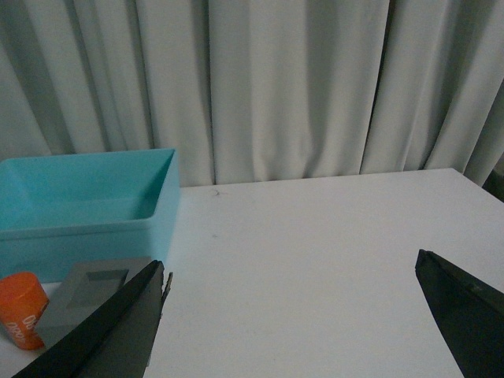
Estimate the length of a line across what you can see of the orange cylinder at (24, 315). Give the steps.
Actual size ~ 9.1 cm
Endpoints: (24, 272), (24, 349)
Apparent size = 349 - 272 = 77 px
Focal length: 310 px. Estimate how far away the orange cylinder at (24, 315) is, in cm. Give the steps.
Depth = focal length * actual size / apparent size = 310 * 9.1 / 77 = 36.6 cm
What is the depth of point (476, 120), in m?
0.652
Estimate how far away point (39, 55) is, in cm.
52.3
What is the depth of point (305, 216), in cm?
58.8
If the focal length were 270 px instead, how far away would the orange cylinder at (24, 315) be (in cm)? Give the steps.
Depth = focal length * actual size / apparent size = 270 * 9.1 / 77 = 31.9 cm
